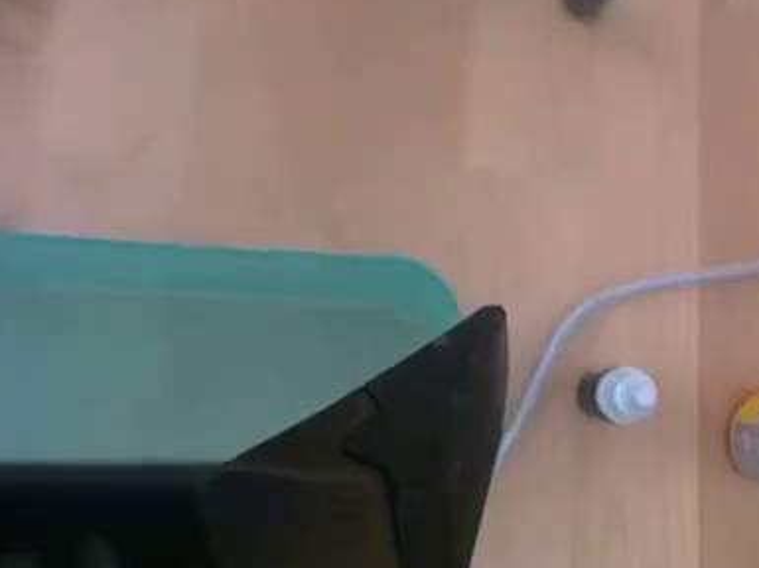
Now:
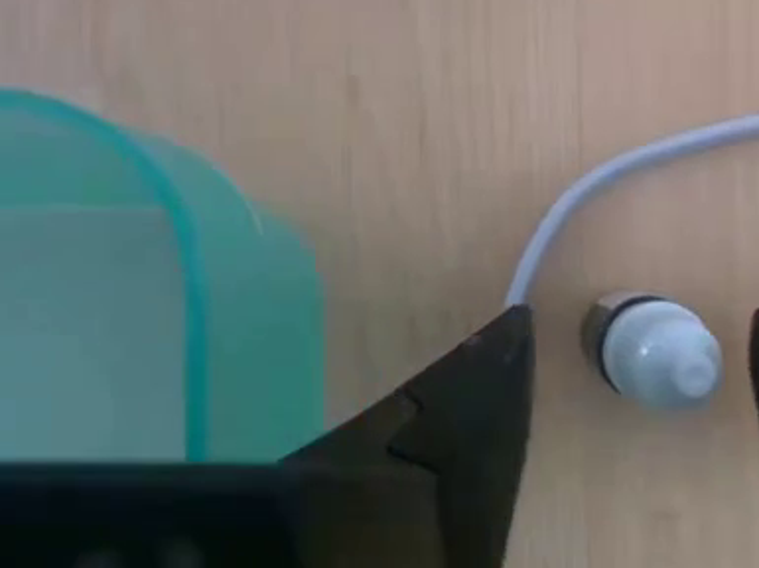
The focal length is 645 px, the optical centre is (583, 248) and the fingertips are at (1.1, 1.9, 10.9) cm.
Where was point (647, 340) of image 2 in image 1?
[621, 384]
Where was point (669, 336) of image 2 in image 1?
[633, 383]
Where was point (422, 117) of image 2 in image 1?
[496, 265]
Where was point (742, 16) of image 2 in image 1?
[672, 220]
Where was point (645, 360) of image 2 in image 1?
[618, 395]
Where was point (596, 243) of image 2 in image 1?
[588, 340]
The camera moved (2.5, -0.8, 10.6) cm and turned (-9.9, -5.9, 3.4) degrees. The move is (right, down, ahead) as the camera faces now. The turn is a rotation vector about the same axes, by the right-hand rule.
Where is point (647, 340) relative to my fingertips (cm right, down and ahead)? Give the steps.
In image 1: (621, 384)
Lens distortion: small
Corrected for the turn = (621, 384) rotated by (9.9, 5.9, -3.4) degrees = (692, 267)
Parallax in y = 267 − 340 = -73 px
Pixels from centre = 267 − 248 = 19 px
Depth = (focal length × move down − pixels from centre × move ahead) ÷ parallax = (645 × (-0.8) − 19 × 10.6) ÷ (-73) = (-516 − 201.4) ÷ (-73) = -717.4 ÷ (-73) = 9.8 cm
Right of the camera = (x − centre x) × depth ÷ focal length = (647 − 583) × 9.8 ÷ 645 = 1.0 cm
Down from the camera = (y − centre y) × depth ÷ focal length = (340 − 248) × 9.8 ÷ 645 = 1.4 cm
From the fingertips = (right, down, depth) − fingertips = (1.0, 1.4, 9.8) − (1.1, 1.9, 10.9) = (-0.1, -0.5, -1.1) cm
Would closing now pinch that exact spot? yes
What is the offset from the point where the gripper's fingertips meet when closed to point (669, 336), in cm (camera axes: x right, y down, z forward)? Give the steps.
In image 1: (633, 383)
Lens distortion: small
Corrected for the turn = (633, 383) rotated by (9.9, 5.9, -3.4) degrees = (704, 266)
Parallax in y = 266 − 336 = -70 px
Pixels from centre = 266 − 248 = 18 px
Depth = (focal length × move down − pixels from centre × move ahead) ÷ parallax = (645 × (-0.8) − 18 × 10.6) ÷ (-70) = (-516 − 190.8) ÷ (-70) = -706.8 ÷ (-70) = 10.1 cm
Right of the camera = (x − centre x) × depth ÷ focal length = (669 − 583) × 10.1 ÷ 645 = 1.3 cm
Down from the camera = (y − centre y) × depth ÷ focal length = (336 − 248) × 10.1 ÷ 645 = 1.4 cm
From the fingertips = (right, down, depth) − fingertips = (1.3, 1.4, 10.1) − (1.1, 1.9, 10.9) = (0.2, -0.5, -0.8) cm
Would closing now pinch that exact spot? yes
